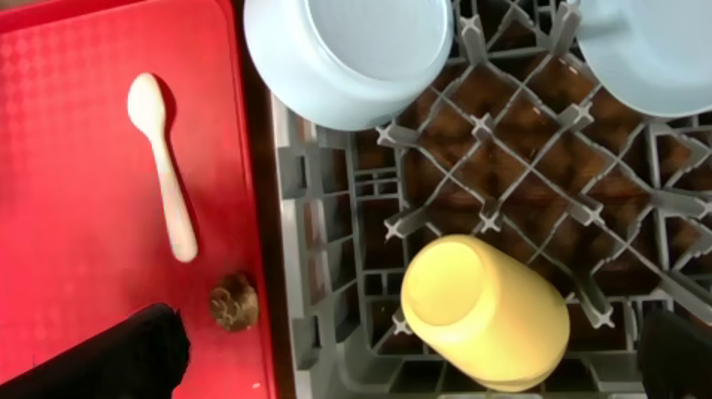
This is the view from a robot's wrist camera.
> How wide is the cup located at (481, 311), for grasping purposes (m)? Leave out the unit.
0.063
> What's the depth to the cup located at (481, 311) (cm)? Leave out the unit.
23.0
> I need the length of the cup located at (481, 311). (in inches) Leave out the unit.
3.8
